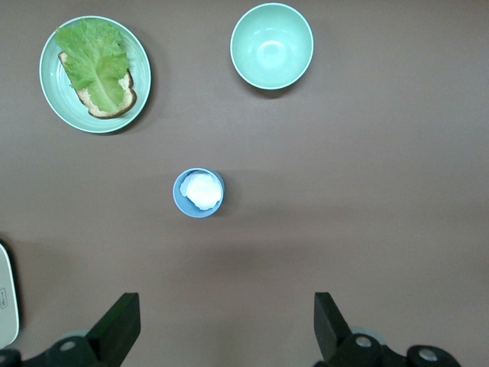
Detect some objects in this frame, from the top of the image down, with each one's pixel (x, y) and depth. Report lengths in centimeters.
mint green bowl: [271, 46], 51.9 cm
green lettuce leaf: [95, 61], 50.8 cm
mint green plate: [55, 82], 53.6 cm
bread slice: [130, 97], 53.0 cm
white cream: [203, 189], 52.9 cm
small blue bowl: [186, 206], 51.4 cm

